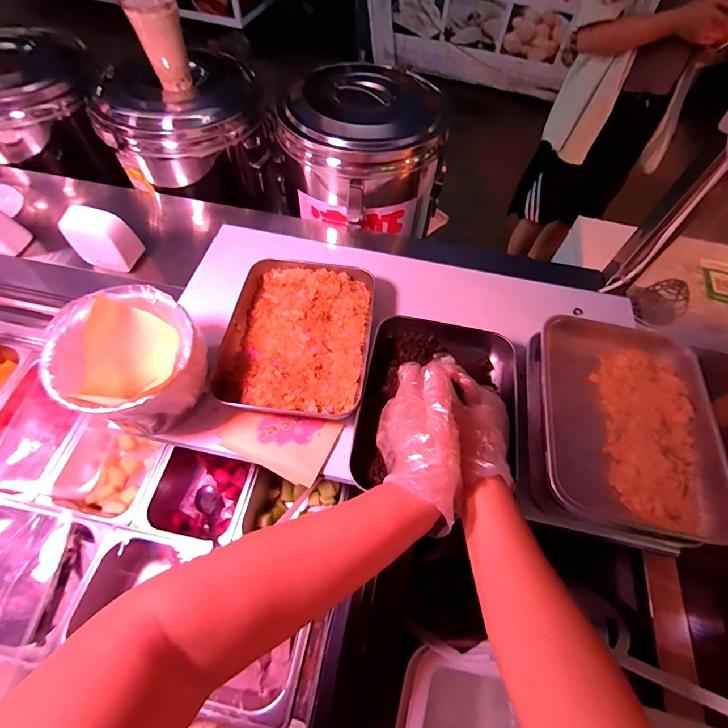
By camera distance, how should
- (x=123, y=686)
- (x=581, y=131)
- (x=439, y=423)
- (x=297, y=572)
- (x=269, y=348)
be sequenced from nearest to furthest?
(x=123, y=686) < (x=297, y=572) < (x=439, y=423) < (x=269, y=348) < (x=581, y=131)

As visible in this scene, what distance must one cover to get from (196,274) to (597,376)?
0.633 meters

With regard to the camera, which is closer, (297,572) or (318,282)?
(297,572)

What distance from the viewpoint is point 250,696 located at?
1.760ft

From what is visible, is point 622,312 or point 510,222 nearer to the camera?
point 622,312

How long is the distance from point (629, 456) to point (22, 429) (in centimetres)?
92.4

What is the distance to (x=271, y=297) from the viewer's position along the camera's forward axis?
60.3 cm

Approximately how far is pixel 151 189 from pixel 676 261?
152.2 cm

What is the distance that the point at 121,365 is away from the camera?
484 millimetres

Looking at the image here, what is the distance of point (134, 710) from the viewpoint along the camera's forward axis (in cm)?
21.2

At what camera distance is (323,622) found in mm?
538

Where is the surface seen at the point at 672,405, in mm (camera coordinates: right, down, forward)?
(386, 51, 478)

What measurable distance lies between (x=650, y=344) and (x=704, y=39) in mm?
966

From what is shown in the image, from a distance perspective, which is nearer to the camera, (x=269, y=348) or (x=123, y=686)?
(x=123, y=686)

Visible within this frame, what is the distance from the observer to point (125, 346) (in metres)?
0.486

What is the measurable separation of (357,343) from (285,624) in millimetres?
365

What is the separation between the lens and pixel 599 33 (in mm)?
1043

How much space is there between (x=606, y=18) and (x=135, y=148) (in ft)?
4.004

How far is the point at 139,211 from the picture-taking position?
83.6 centimetres

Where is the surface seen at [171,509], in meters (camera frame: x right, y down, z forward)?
(-0.336, 0.254, 0.666)

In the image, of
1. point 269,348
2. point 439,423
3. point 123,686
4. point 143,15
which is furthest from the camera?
point 143,15

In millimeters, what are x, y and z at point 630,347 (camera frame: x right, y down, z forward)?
(354, -21, 507)

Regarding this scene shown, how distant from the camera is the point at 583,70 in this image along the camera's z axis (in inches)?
45.72
